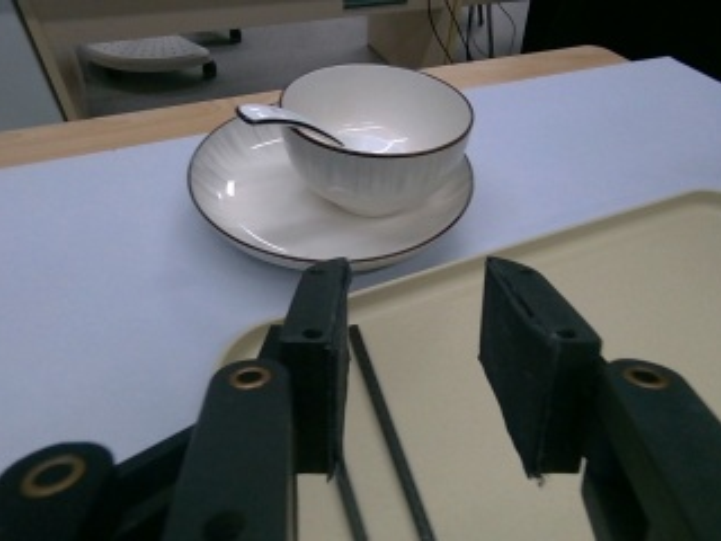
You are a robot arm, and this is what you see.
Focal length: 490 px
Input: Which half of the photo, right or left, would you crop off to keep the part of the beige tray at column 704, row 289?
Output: left
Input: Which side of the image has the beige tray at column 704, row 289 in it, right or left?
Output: right
